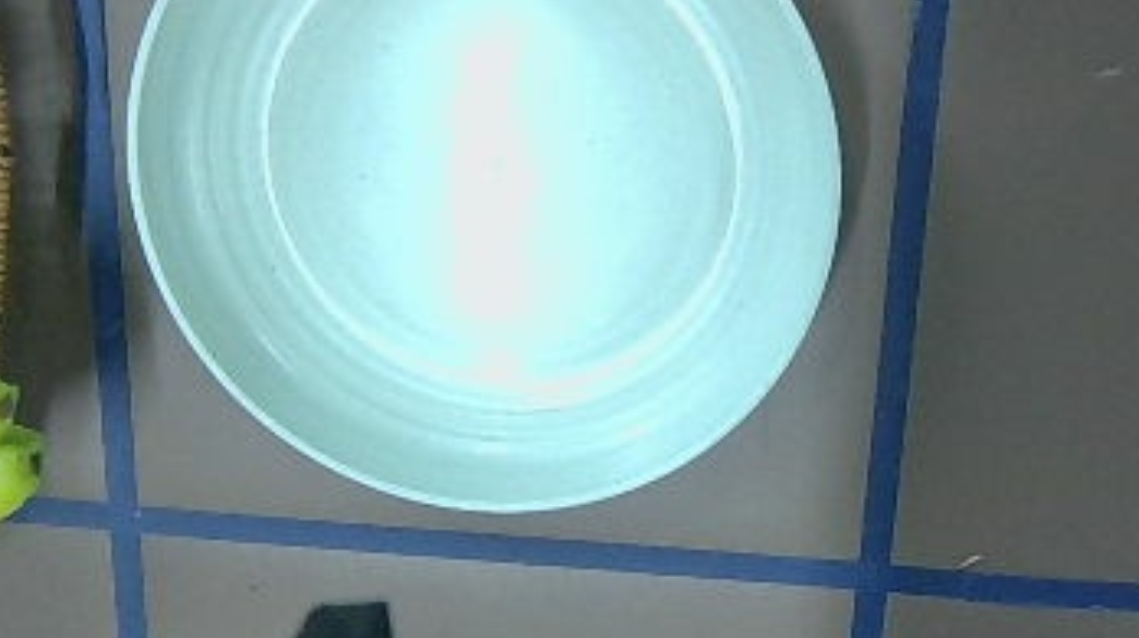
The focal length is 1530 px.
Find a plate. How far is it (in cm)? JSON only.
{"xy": [489, 145], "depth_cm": 43.3}
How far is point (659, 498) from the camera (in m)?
0.47
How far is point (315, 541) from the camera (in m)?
0.48
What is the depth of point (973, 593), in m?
0.48
